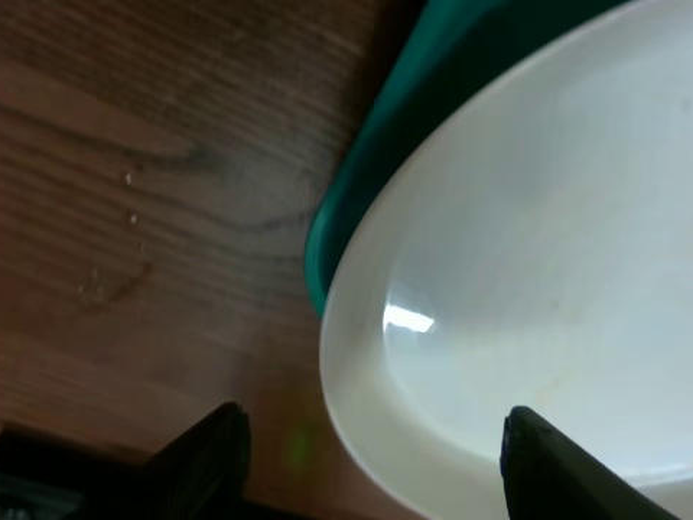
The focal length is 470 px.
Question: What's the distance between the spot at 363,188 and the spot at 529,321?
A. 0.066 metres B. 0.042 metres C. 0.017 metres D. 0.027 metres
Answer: A

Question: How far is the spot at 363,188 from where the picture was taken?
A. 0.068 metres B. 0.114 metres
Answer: B

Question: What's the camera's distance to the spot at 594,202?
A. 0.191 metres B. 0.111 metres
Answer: B

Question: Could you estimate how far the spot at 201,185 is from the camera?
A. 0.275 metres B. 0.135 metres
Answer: B

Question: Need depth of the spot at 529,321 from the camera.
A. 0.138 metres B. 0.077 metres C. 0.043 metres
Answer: A

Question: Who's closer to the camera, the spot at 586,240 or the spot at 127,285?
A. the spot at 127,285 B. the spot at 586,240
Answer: B

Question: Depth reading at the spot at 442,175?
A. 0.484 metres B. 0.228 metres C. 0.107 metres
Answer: C

